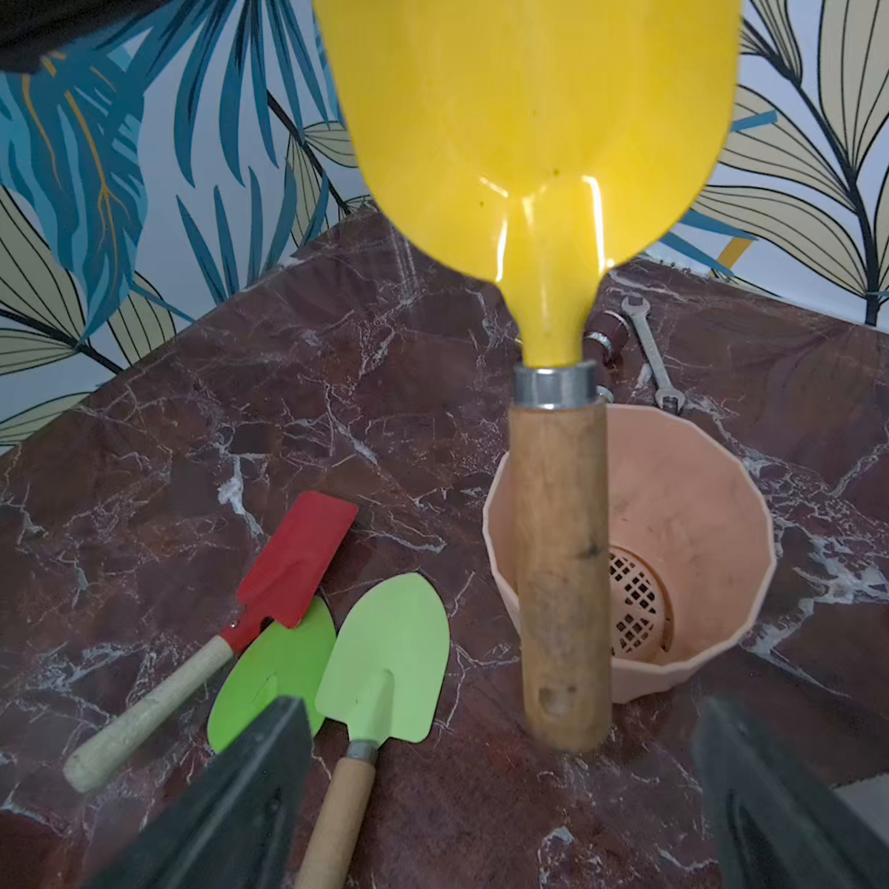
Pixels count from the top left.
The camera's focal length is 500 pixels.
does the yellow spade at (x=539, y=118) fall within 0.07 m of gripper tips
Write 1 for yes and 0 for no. 0
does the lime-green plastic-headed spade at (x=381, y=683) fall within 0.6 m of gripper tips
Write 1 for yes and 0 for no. 1
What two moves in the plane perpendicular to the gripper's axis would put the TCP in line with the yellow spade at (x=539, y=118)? right 0.007 m, then up 0.096 m
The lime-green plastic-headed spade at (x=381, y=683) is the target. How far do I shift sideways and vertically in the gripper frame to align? left 0.077 m, then down 0.185 m
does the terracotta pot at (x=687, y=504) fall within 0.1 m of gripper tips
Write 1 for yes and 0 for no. 0
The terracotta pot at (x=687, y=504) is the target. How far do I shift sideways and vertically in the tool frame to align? right 0.112 m, then down 0.082 m
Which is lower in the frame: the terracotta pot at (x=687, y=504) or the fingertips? the fingertips
